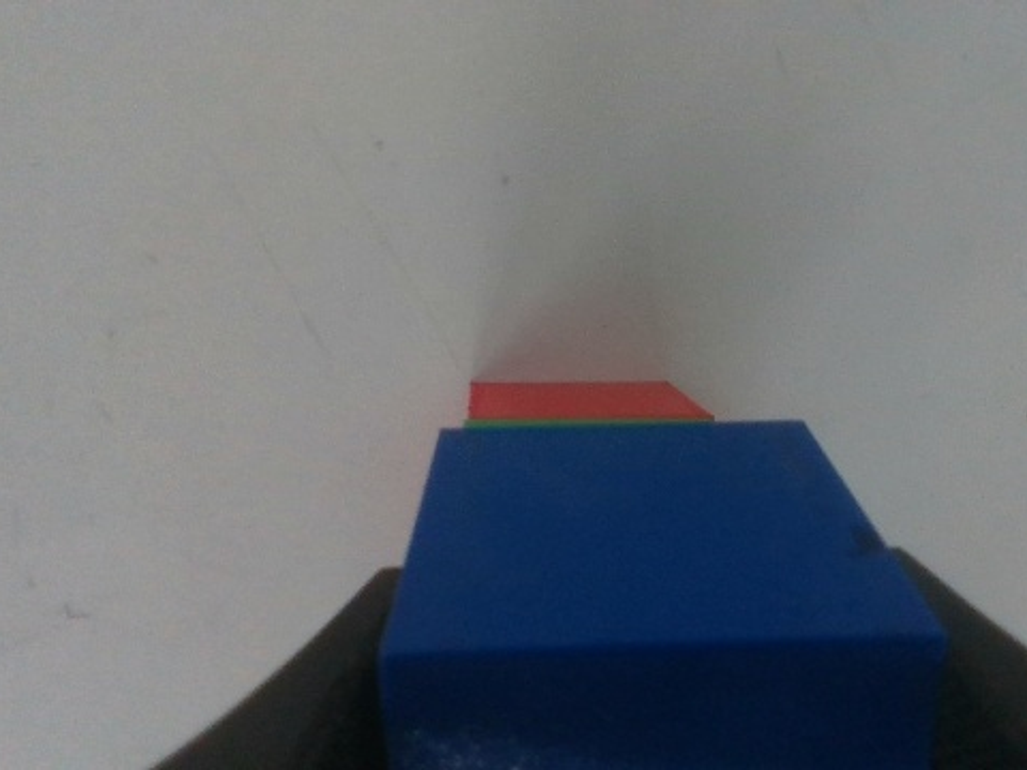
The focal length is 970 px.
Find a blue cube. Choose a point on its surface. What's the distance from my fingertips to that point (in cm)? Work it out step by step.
Where the fingertips would meet: at (641, 638), depth: about 11.9 cm
Blue cube: at (660, 612), depth: about 9.9 cm
Forward = object depth - fingertip depth = 9.9 - 11.9 = -2.0 cm
Right of the fingertips: about 0.1 cm
Down from the fingertips: about -0.8 cm
Straight-line distance = sqrt(forward^2 + right^2 + down^2) = sqrt((-2.0)^2 + 0.1^2 + (-0.8)^2) = 2.2 cm
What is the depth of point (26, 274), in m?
0.220
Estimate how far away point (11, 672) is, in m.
0.236
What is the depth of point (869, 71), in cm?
23.7
